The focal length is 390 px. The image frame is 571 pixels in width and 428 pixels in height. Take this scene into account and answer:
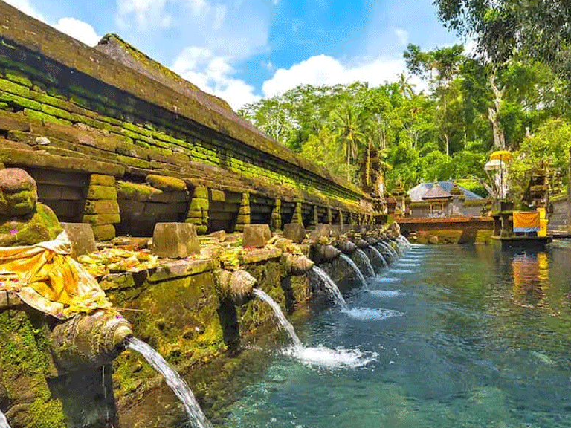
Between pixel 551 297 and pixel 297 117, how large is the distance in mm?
47137

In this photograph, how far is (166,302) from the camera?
4.09m

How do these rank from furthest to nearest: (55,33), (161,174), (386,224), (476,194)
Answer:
(476,194)
(386,224)
(161,174)
(55,33)

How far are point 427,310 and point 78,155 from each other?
664 cm

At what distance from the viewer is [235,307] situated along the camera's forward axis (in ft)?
17.6

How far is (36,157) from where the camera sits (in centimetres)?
403

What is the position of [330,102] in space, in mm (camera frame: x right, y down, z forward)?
(5918, -14745, 52309)

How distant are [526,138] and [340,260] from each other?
31518 mm

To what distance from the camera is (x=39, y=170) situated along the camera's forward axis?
4.21 m

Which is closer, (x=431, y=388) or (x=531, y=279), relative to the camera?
(x=431, y=388)

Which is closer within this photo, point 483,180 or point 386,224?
point 386,224

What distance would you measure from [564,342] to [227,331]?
4701 millimetres

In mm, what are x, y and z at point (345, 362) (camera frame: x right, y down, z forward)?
(746, 1871, 4966)

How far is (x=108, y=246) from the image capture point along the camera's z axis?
450 cm

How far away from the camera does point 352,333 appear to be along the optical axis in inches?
246

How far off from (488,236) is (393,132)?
25.9 m

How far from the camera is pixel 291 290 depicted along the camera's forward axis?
24.3ft

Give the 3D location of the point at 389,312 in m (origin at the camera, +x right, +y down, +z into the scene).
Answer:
(2.00, 1.90, 7.64)

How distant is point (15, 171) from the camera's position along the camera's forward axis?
9.58ft

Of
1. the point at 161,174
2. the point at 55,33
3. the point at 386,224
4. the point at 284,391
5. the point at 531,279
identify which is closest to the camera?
the point at 284,391

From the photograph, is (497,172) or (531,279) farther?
(497,172)

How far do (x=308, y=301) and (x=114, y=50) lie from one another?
791 centimetres

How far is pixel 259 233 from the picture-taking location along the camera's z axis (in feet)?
22.0
